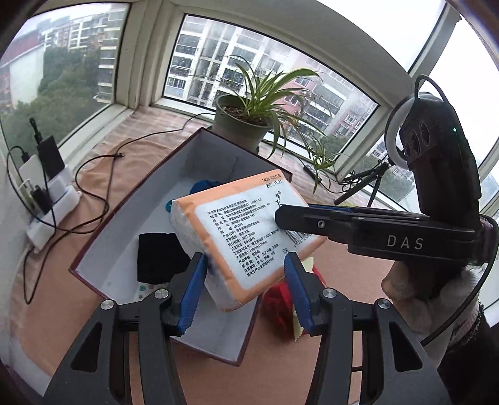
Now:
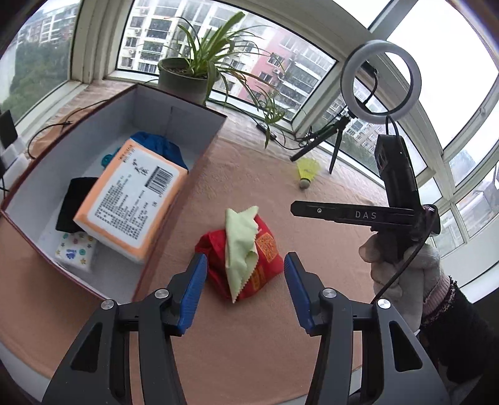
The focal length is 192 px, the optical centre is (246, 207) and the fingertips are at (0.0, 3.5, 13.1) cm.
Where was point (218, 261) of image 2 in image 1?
[287, 311]
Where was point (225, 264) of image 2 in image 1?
[292, 313]
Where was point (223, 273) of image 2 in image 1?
[290, 319]
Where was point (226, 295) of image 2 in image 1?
[290, 336]
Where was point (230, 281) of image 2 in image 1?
[294, 325]
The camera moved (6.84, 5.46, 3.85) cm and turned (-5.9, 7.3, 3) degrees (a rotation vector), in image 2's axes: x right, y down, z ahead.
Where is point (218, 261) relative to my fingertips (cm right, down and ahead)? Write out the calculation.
Same point in image 1: (287, 311)
Lens distortion: too large to triangulate
Depth ≈ 22.9 cm
Right of the camera ≈ -3.4 cm
Down from the camera ≈ 6.8 cm
From the fingertips = (right, down, depth) − fingertips = (-3.4, 6.8, 22.9) − (0.0, 3.5, 13.1) = (-3.4, 3.3, 9.8) cm
If I closed now, would that point be between the fingertips? no
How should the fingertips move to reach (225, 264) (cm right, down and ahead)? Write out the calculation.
Same point in image 1: (292, 313)
Lens distortion: too large to triangulate
Depth ≈ 22.7 cm
Right of the camera ≈ -2.5 cm
Down from the camera ≈ 7.0 cm
From the fingertips = (right, down, depth) − fingertips = (-2.5, 7.0, 22.7) − (0.0, 3.5, 13.1) = (-2.5, 3.5, 9.6) cm
If I closed now, would that point be between the fingertips? no
